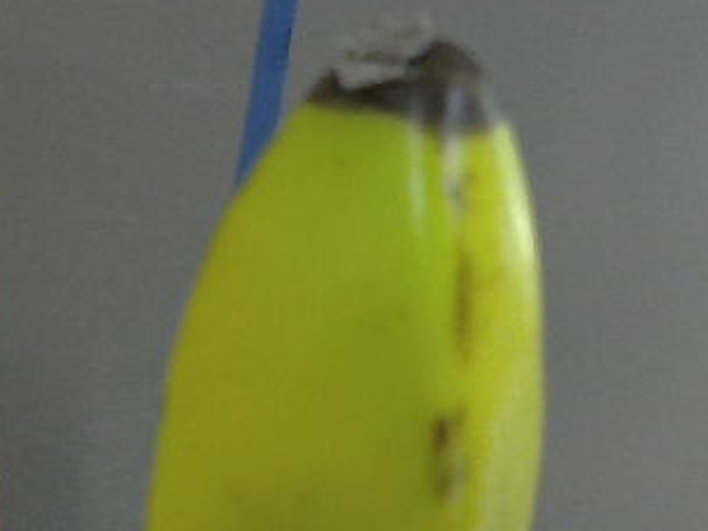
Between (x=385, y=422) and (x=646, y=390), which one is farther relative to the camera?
(x=646, y=390)

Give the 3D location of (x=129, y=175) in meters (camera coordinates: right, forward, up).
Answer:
(-0.055, 0.262, 0.022)

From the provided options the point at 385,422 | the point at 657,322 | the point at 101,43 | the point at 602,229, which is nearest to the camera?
the point at 385,422

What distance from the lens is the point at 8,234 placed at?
0.812ft

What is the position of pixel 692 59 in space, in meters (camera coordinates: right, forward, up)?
(0.114, 0.375, 0.070)

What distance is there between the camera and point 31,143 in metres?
0.246

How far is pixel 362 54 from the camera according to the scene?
105mm

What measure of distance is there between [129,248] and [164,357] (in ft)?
0.104

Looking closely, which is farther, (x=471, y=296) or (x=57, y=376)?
(x=57, y=376)

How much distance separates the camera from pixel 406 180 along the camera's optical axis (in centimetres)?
9.7

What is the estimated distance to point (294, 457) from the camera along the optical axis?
0.098m

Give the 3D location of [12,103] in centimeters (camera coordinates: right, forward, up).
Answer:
(-7.8, 24.1, 3.7)

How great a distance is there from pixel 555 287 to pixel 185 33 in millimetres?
158

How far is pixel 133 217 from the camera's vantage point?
26.6 centimetres

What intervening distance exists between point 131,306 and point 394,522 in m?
0.184

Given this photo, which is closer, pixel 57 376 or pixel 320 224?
pixel 320 224

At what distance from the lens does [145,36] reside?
256mm

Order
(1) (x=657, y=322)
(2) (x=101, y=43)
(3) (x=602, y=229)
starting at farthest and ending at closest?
(1) (x=657, y=322)
(3) (x=602, y=229)
(2) (x=101, y=43)

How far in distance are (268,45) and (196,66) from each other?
22 millimetres

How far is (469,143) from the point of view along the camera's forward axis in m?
0.099

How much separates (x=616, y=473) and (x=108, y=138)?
23.1 cm

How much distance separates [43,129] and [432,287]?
173 millimetres

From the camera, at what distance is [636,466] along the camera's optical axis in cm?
40.5
